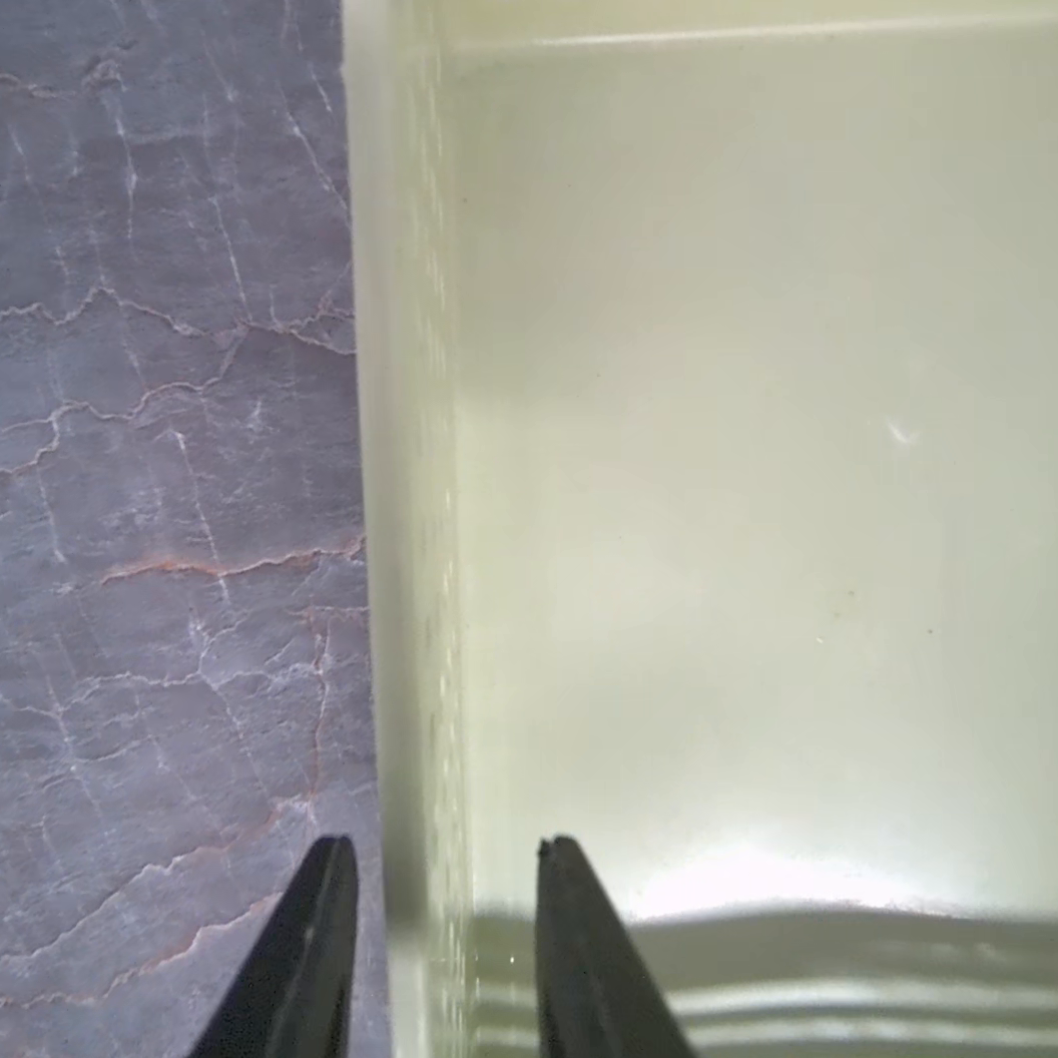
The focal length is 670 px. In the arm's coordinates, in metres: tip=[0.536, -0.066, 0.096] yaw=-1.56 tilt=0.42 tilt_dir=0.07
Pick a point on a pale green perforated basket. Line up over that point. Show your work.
Pale green perforated basket: at (873, 298)
Where the gripper would land: (436, 885)
Offset right in the image ≈ 0.104 m
Offset up in the image ≈ 0.092 m
Image right, in the arm's axes = (cos(yaw), sin(yaw)) = (cos(-1.56), sin(-1.56)) = (0.011, -1.000)
Image up, in the arm's axes = (-sin(yaw), cos(yaw)) = (1.000, 0.011)
Move = offset right · image right + offset up · image up = 0.104 · (0.011, -1.000) + 0.092 · (1.000, 0.011) = (0.093, -0.103) m
Goal = tip + move = (0.536, -0.066) + (0.093, -0.103) = (0.629, -0.169) m
Length of the move = √(0.093² + (-0.103)²) = 0.139 m
Lined up before the move (within 0.02 m)? 0.139 ≥ 0.02, so no
